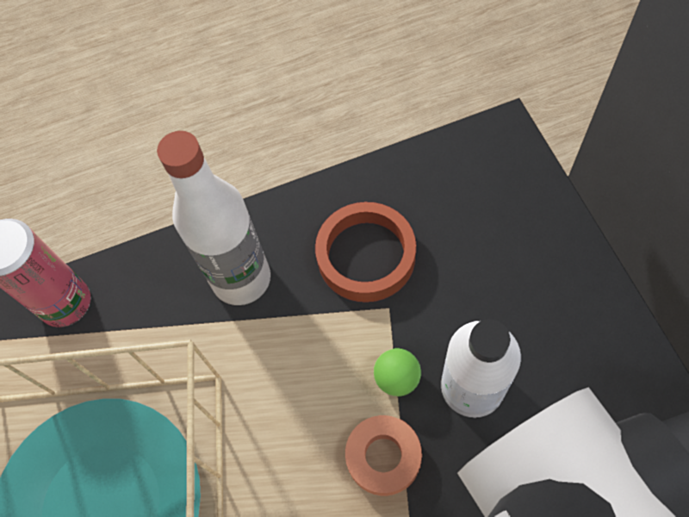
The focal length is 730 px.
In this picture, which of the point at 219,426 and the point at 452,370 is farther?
the point at 219,426

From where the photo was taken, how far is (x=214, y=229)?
0.582 metres

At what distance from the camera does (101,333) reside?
71.2cm

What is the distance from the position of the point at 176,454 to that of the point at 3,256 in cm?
22.3

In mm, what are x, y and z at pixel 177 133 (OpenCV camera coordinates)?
(-120, -90, 524)

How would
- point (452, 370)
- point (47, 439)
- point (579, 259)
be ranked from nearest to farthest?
1. point (452, 370)
2. point (47, 439)
3. point (579, 259)

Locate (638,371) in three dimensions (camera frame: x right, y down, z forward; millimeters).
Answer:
(267, 103, 662)

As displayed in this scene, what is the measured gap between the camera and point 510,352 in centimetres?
56.2

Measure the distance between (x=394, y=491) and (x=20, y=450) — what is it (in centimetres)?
33.5

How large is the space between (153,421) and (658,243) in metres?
0.618

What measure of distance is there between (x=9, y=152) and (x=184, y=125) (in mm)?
448

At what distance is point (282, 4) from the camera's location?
198.6cm

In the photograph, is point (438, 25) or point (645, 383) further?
point (438, 25)

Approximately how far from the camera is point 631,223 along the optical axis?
92.6cm

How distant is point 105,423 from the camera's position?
66.2 cm

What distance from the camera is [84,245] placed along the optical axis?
1.712 m

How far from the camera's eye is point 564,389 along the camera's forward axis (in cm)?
66.0
